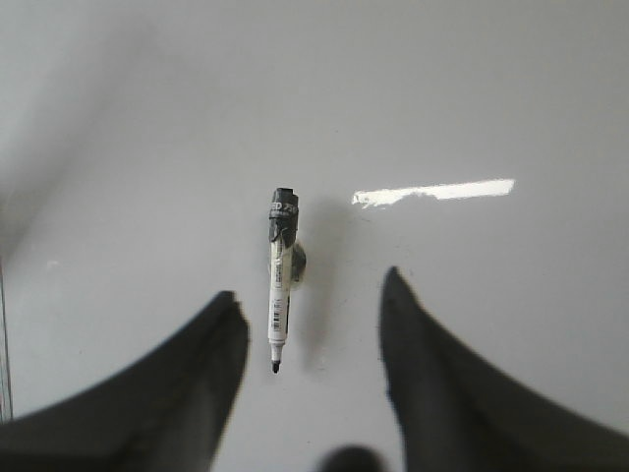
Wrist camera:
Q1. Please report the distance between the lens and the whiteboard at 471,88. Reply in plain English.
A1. Roughly 38.0 centimeters from the viewpoint.

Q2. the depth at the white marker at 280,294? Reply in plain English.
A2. Roughly 35.7 centimeters.

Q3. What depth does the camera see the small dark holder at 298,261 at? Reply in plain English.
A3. 36.8 centimeters, roughly.

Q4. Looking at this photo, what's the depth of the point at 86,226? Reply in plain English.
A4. Looks like 38.5 centimeters.

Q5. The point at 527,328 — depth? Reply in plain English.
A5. Close to 37.7 centimeters.

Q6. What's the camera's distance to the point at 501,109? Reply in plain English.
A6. Close to 38.0 centimeters.

